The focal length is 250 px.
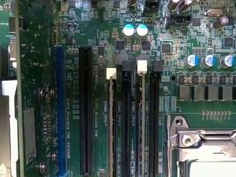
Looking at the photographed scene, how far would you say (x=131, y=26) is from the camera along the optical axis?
0.18 m

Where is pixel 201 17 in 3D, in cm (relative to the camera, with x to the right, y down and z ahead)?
(6.0, -5.1, 18.6)

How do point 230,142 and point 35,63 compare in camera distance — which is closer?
point 35,63

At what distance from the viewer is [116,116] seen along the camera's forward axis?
180 millimetres

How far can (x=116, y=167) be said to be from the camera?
18.0 cm

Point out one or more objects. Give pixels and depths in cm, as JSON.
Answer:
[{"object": "motherboard", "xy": [38, 113], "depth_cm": 13.6}]

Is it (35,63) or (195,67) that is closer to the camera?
(35,63)

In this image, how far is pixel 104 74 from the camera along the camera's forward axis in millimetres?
185

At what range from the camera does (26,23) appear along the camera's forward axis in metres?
0.12

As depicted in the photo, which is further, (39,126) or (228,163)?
(228,163)

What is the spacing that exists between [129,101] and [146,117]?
1.8 cm

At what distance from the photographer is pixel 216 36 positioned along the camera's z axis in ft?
0.61

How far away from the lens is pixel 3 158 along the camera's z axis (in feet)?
0.37

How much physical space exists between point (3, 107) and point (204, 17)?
148 millimetres

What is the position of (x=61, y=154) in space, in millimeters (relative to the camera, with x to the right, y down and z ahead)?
(-41, 48, 180)

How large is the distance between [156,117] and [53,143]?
74 mm

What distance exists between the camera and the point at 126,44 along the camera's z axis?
0.607 feet

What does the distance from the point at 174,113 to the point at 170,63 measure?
0.119 feet
